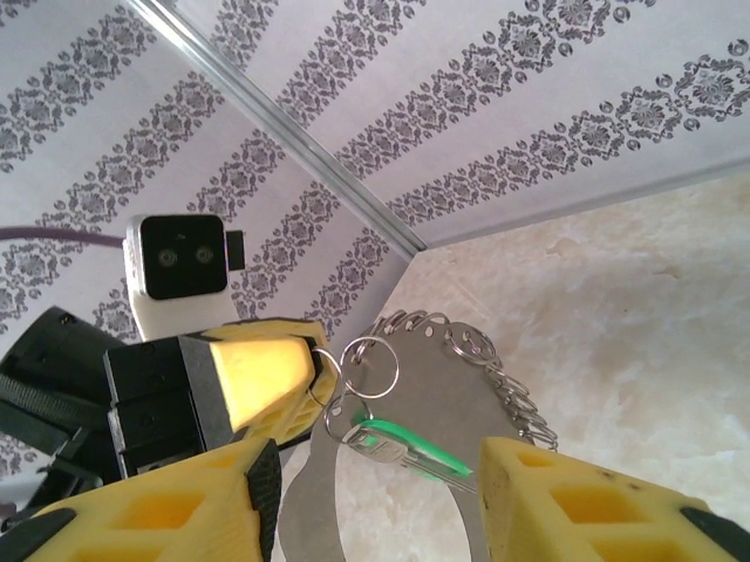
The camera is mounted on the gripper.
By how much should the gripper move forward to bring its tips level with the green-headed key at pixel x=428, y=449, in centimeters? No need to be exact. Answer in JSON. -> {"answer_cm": 6}
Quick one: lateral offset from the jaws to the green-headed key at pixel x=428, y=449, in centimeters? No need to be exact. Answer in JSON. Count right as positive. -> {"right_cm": 2}
